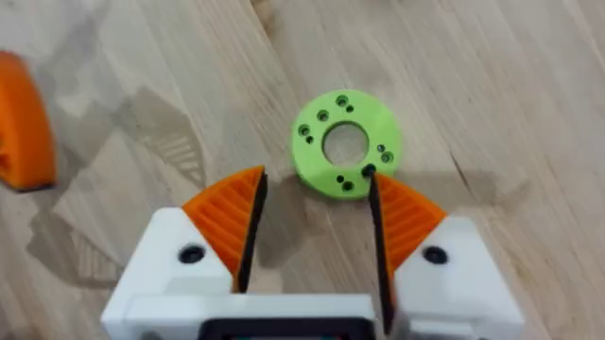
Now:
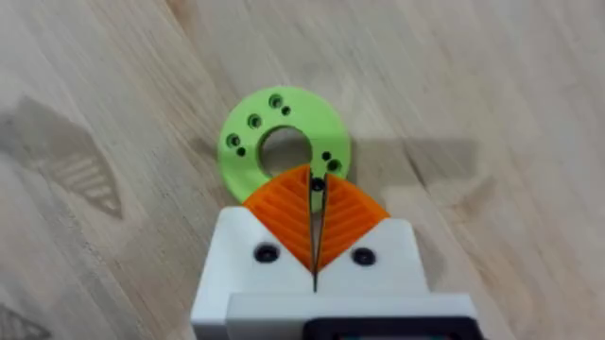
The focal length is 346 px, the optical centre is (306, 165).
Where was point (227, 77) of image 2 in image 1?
[301, 81]
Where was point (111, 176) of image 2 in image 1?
[200, 153]
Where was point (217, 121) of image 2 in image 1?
[291, 115]
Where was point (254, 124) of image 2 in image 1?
[322, 118]
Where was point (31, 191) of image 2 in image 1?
[138, 161]
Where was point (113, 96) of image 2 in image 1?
[210, 90]
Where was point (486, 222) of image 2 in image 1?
[522, 221]
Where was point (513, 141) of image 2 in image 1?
[550, 149]
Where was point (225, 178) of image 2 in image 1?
[295, 161]
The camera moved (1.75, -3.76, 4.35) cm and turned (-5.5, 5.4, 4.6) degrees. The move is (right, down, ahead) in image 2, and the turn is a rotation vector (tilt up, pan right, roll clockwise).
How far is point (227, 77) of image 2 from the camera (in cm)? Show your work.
Match in image 1: (301, 81)
Lens distortion: small
Corrected for the turn = (301, 81) rotated by (5.5, -5.4, -4.6) degrees = (259, 46)
Parallax in x = 259 - 227 = 32 px
Pixels from centre = 259 - 306 = -47 px
Depth = (focal length * move right - pixels from centre * move ahead) / parallax = (346 * 1.75 - (-47) * 4.35) / 32 = (605.5 - (-204.45)) / 32 = 809.95 / 32 = 25.3 cm
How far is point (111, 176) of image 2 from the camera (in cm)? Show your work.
Match in image 1: (200, 153)
Lens distortion: small
Corrected for the turn = (200, 153) rotated by (5.5, -5.4, -4.6) degrees = (160, 129)
Parallax in x = 160 - 111 = 49 px
Pixels from centre = 160 - 306 = -146 px
Depth = (focal length * move right - pixels from centre * move ahead) / parallax = (346 * 1.75 - (-146) * 4.35) / 49 = (605.5 - (-635.1)) / 49 = 1240.6 / 49 = 25.3 cm
